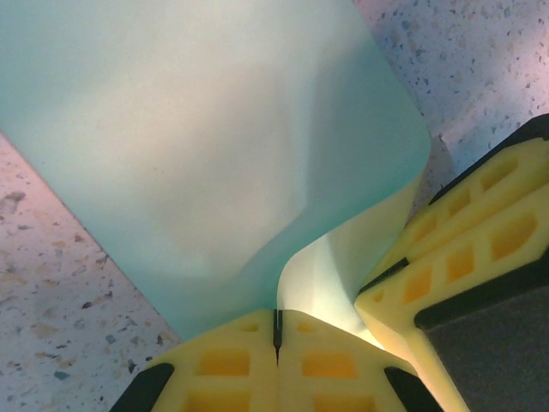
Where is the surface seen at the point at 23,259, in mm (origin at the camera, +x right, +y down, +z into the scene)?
(-57, 12, 75)

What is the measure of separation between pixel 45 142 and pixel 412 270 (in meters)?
0.09

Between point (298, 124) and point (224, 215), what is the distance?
0.108 ft

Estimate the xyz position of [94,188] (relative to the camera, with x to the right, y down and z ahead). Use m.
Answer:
(-0.043, -0.004, 0.079)

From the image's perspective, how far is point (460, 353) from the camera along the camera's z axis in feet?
0.20

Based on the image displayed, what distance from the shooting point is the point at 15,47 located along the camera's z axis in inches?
2.83

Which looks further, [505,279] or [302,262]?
[302,262]

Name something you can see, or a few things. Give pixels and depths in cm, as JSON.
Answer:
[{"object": "paper", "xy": [207, 146], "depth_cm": 8.7}]

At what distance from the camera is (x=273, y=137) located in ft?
0.30

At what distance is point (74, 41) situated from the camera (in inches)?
2.97

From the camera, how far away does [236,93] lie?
0.290 ft

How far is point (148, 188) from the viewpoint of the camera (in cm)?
8.3

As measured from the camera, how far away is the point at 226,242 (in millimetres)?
90

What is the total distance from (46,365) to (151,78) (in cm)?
7.3

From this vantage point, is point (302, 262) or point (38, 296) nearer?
point (38, 296)

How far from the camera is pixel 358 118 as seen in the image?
0.10 m

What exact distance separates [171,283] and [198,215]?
0.062ft

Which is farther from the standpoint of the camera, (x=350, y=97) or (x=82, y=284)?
(x=350, y=97)
